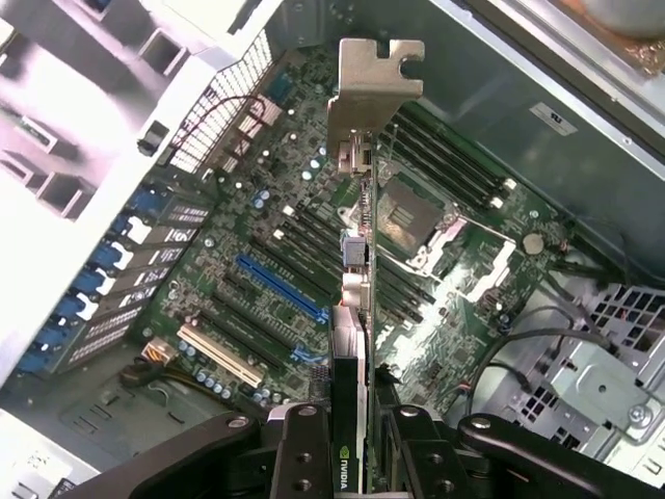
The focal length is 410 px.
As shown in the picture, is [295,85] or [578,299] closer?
[295,85]

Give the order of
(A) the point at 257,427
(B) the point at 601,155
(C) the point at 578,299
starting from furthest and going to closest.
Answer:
1. (C) the point at 578,299
2. (B) the point at 601,155
3. (A) the point at 257,427

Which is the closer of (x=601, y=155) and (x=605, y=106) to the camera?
(x=605, y=106)

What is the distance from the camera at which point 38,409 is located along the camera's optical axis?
243 mm

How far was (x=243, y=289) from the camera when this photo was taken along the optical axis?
0.365 meters

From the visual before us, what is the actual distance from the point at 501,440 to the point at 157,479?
0.073 m

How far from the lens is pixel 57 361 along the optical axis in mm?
263

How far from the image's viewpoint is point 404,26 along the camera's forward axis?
269mm

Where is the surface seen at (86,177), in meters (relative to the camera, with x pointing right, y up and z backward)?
(-0.228, 0.072, -0.378)

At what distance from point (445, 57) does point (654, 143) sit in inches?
5.27

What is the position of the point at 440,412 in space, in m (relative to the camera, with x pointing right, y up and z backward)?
(0.102, -0.149, -0.384)

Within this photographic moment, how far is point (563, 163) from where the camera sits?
30.4cm

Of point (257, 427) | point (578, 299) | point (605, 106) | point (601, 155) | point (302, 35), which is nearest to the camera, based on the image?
point (257, 427)

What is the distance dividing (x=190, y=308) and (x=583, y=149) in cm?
33.5

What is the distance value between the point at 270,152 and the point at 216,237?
0.299 ft

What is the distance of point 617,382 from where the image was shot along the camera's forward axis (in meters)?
0.303

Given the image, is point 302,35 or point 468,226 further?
point 468,226

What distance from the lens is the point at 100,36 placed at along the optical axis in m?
0.374

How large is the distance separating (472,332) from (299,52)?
0.291m

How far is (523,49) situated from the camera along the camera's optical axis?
223 millimetres

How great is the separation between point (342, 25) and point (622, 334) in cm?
34.5

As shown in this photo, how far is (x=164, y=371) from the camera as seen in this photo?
358 mm

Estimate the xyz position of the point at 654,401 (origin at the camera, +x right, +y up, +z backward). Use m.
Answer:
(0.244, -0.112, -0.306)
